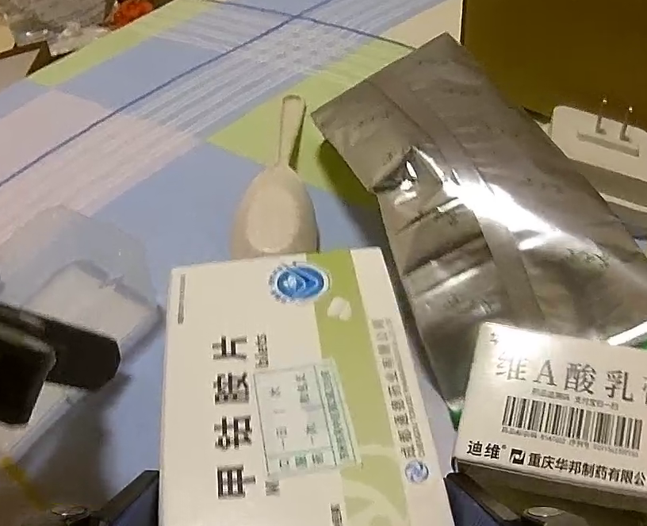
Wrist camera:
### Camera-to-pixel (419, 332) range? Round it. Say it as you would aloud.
nineteen centimetres

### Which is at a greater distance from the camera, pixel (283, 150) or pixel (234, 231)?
pixel (283, 150)

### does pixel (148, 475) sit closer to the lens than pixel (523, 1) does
yep

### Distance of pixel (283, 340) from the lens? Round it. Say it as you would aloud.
fifteen centimetres

